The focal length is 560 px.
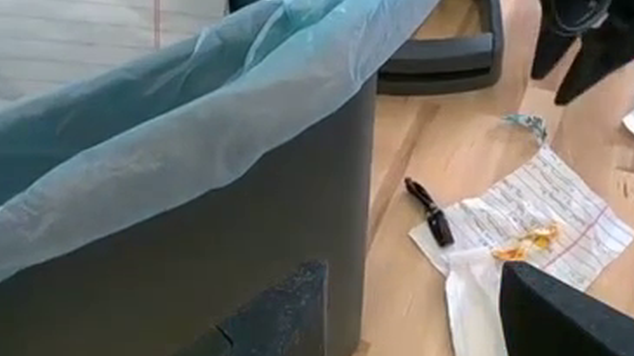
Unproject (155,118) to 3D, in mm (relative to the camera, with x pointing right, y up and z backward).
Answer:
(-34, 12, -123)

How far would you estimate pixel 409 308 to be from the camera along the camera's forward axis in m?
0.390

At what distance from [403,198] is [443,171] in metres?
0.045

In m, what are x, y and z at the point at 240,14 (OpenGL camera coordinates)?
(-0.018, 0.039, -0.137)

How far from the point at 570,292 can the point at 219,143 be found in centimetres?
7.8

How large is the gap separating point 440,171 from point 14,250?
0.387 m

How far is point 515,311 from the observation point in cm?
9.3

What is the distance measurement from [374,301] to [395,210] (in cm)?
8.1

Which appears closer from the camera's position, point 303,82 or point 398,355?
point 303,82

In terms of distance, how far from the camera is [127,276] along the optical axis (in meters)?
0.170

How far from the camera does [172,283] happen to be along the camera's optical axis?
18.4 cm

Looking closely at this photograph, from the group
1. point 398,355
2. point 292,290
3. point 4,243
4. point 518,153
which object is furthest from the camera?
point 518,153

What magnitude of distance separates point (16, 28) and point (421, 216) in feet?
1.002

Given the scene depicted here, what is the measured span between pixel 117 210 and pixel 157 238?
0.043m

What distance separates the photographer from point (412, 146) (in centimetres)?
48.7

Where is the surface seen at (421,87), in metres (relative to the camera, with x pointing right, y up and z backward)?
(0.097, 0.083, -0.517)

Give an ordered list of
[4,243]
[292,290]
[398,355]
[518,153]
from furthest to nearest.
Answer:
[518,153] > [398,355] > [4,243] > [292,290]

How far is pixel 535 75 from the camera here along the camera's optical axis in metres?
0.479

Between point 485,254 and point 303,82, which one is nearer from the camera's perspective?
point 303,82

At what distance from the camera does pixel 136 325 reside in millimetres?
186

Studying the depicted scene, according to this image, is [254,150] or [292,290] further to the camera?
[254,150]

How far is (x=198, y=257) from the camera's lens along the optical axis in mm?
182

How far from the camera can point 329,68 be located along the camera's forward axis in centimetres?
13.1
